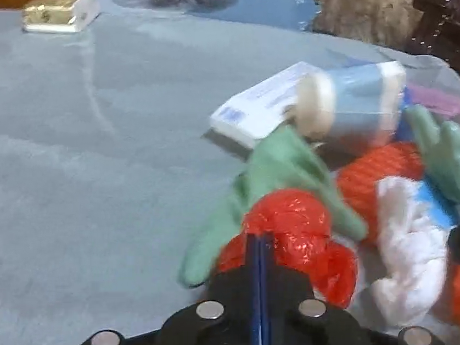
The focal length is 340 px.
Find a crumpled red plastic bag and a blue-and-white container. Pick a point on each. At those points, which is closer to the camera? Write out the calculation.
Crumpled red plastic bag: at (295, 230), depth ~ 13.7 cm
Blue-and-white container: at (356, 105), depth ~ 23.6 cm
Compare the depths: 13.7 < 23.6
Closer: crumpled red plastic bag
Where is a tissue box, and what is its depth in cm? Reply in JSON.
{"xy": [61, 6], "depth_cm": 41.7}
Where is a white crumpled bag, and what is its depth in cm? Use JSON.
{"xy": [405, 236], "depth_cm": 18.2}
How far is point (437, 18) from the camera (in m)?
1.164
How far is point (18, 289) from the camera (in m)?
0.151
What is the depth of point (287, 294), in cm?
8.8
